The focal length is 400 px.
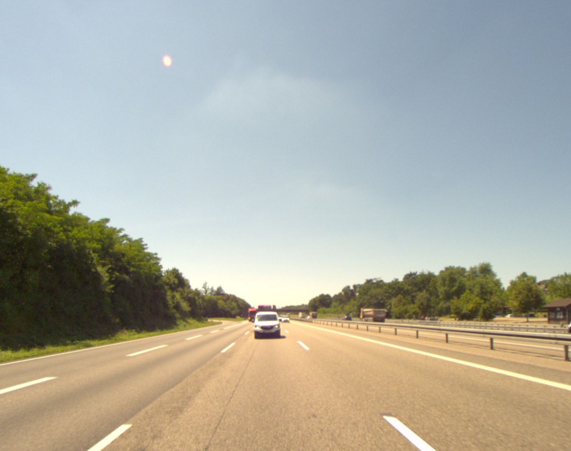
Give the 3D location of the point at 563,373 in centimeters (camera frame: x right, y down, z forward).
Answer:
(682, 365, 975)

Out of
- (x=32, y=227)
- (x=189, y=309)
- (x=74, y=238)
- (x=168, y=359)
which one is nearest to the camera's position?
(x=168, y=359)

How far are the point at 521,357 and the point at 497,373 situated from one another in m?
4.45

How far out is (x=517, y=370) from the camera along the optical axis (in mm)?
10351

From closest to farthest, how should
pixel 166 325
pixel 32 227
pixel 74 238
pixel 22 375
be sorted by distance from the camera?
1. pixel 22 375
2. pixel 32 227
3. pixel 74 238
4. pixel 166 325

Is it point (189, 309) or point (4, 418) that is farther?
point (189, 309)

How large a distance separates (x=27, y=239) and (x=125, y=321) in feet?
54.0

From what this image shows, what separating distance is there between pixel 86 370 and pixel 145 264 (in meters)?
33.7

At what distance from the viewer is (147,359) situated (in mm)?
15120

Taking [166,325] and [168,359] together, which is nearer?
[168,359]

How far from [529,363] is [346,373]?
581 cm

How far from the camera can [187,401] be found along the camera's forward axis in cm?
727

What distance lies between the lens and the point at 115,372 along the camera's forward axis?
11.5 m

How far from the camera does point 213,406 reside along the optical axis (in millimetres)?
6851

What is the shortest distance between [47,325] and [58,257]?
4721mm

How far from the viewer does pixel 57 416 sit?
20.6 feet

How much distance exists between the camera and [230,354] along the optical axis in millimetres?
16306

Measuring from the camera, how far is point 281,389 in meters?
8.30

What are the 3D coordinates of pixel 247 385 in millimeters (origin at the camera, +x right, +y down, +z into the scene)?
(-923, 3777, 9024)

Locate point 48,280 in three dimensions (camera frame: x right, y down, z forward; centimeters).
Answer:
(-1586, 364, 2604)

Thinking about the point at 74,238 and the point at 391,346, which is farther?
the point at 74,238

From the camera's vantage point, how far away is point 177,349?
1916 centimetres

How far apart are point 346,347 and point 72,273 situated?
2185 centimetres
